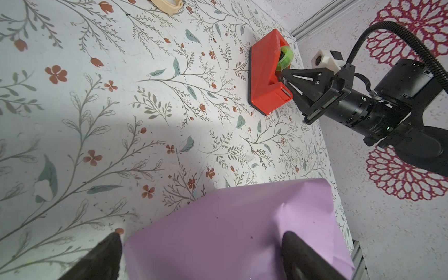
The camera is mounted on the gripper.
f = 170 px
Say which is nearer to the lens: the spot at pixel (253, 84) or the lilac paper @ (237, 231).
lilac paper @ (237, 231)

Taking 2 inches as the threshold, is the spot at pixel (167, 261) beyond it from the camera? Answer yes or no.
Yes.

So how far away from us is the spot at pixel (373, 103) in this picture in inches?
13.0

I'd like to know the distance between the spot at pixel (253, 84) and the lilac paper @ (237, 231). In inches, please.
12.4

I want to know how far the spot at pixel (294, 82) is from the camera. In inches, please.
13.5

Need depth of the spot at pixel (90, 239) from the camera. In inches, please.
5.3

